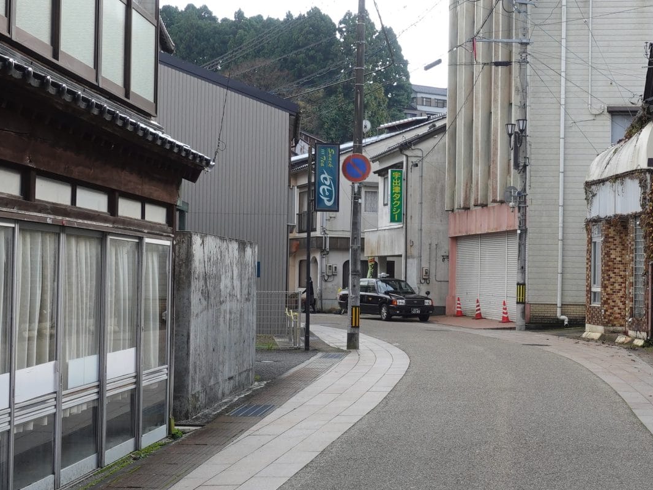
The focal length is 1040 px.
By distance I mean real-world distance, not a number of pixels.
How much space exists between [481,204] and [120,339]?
28.5 metres

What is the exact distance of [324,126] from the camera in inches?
2213

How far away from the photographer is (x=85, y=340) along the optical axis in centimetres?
1011

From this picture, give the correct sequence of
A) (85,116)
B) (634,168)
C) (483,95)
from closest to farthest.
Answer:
(85,116)
(634,168)
(483,95)

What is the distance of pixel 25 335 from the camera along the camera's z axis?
880 cm

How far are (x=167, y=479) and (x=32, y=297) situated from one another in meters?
2.39

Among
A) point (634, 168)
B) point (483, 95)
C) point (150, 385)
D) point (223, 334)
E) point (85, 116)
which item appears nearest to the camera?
point (85, 116)

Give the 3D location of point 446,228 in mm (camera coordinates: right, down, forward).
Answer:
(5213, -704, 44864)

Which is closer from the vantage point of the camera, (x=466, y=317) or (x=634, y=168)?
(x=634, y=168)

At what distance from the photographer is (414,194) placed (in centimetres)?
4676

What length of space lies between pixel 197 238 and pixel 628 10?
77.9ft

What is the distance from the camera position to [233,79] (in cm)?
2557

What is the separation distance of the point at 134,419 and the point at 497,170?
26645mm

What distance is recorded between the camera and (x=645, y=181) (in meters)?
24.4

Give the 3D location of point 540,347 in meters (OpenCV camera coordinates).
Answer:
(5.36, 2.58, 25.75)

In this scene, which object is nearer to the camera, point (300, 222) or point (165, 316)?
point (165, 316)

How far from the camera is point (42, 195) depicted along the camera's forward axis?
30.3ft

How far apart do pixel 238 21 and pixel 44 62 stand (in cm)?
4963

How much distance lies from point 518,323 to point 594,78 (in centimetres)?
844

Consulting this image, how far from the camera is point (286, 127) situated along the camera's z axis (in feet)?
84.9

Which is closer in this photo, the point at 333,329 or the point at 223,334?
the point at 223,334

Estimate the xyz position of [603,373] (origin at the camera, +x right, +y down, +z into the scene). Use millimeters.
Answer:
(5276, 2444, 19388)

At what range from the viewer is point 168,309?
12753 mm
